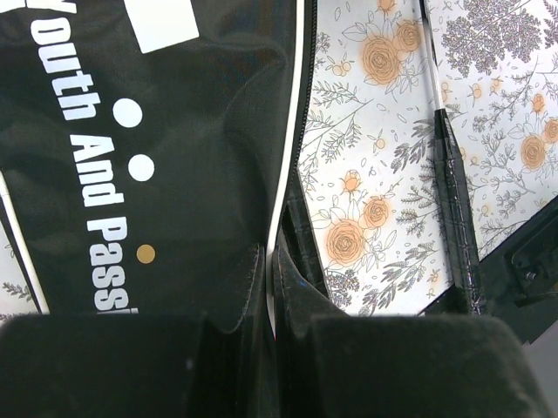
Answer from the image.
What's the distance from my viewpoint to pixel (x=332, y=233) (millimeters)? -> 305 mm
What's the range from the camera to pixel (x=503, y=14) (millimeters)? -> 361 mm
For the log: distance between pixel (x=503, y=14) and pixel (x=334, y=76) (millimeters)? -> 222 mm
